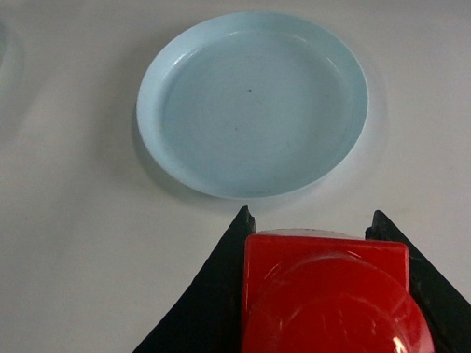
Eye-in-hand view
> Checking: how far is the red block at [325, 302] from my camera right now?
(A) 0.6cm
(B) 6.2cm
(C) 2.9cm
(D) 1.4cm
B
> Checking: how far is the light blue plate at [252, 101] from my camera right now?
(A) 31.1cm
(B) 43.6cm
A
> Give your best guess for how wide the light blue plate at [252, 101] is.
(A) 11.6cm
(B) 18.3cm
B
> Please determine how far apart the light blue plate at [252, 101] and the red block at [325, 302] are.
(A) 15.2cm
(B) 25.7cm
B
